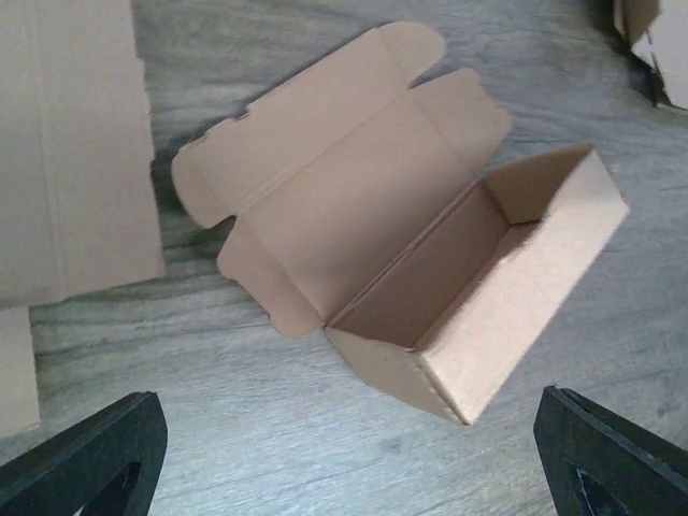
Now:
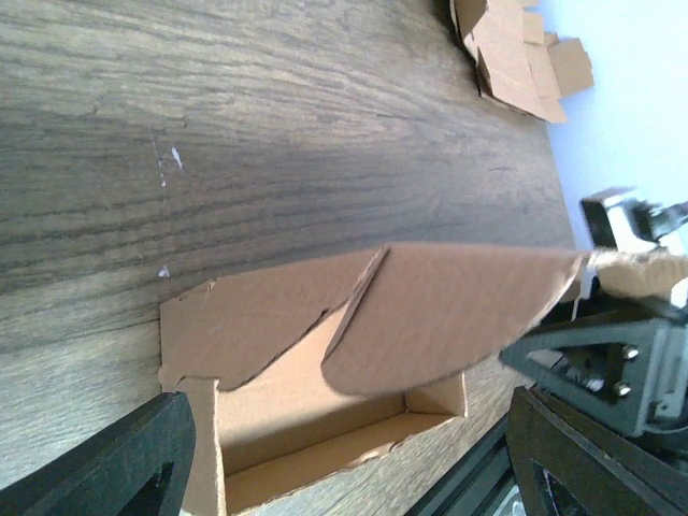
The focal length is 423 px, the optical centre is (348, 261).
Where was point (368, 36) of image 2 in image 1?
[510, 63]
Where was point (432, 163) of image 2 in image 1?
hidden
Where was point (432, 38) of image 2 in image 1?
[592, 52]
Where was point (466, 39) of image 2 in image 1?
[636, 46]
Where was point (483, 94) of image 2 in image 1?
[659, 103]
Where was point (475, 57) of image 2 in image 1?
[650, 63]
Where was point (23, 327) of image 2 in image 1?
[206, 317]
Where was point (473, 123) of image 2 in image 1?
[641, 138]
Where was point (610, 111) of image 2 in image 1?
out of view
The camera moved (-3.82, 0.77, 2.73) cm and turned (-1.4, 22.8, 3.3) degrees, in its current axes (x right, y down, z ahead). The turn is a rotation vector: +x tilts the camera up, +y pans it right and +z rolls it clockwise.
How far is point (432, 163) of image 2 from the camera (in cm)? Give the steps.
In image 1: hidden, so can't triangulate
Estimated depth ≈ 40.7 cm
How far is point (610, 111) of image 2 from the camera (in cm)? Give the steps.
In image 1: out of view, so can't triangulate
Estimated depth ≈ 64.2 cm
